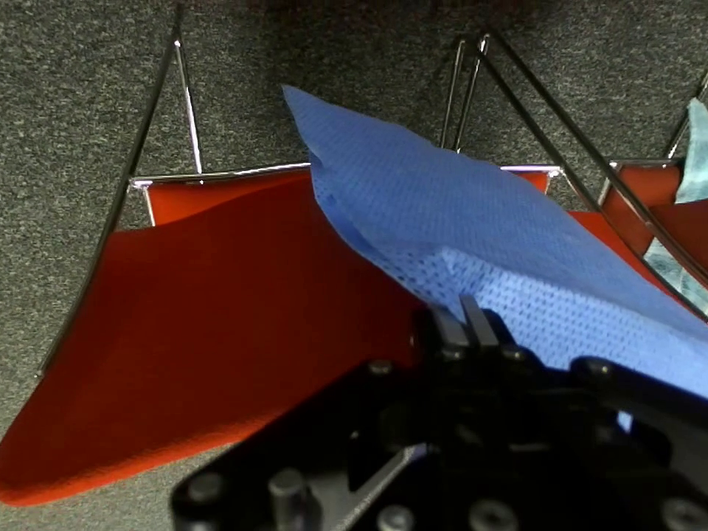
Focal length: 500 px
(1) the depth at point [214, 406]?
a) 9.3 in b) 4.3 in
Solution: a)
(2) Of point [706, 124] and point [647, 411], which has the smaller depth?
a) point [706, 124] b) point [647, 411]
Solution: b)
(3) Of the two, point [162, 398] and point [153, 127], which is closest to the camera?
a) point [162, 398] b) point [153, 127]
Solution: a)
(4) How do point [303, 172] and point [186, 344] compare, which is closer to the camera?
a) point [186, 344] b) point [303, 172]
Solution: a)
